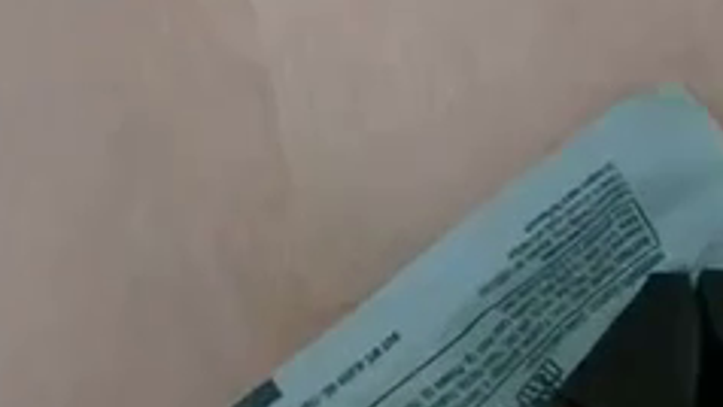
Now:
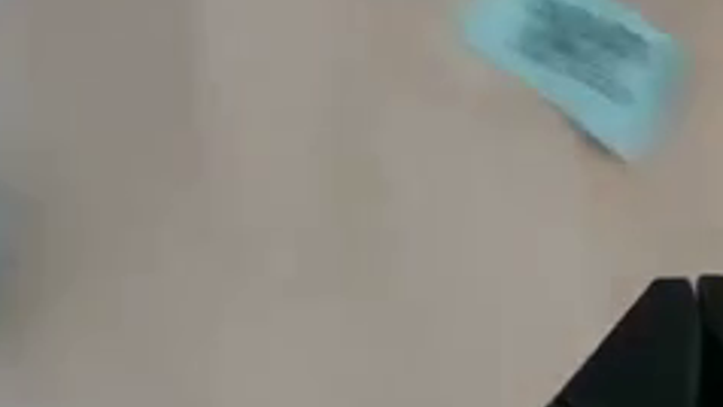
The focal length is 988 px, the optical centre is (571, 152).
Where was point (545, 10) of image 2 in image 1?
out of view
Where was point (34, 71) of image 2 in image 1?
out of view
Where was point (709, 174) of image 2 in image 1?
out of view
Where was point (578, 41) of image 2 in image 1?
out of view
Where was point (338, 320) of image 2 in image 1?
out of view
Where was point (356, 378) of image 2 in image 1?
out of view
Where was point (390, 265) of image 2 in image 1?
out of view
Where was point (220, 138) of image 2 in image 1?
out of view
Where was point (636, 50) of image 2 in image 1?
out of view
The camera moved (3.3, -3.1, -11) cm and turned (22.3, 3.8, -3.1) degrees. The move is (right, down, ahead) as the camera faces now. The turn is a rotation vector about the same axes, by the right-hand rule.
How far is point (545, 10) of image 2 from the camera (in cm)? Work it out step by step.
Same point in image 1: out of view, so can't triangulate
Estimated depth ≈ 26.3 cm
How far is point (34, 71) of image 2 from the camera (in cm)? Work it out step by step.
Same point in image 1: out of view, so can't triangulate
Estimated depth ≈ 26.3 cm
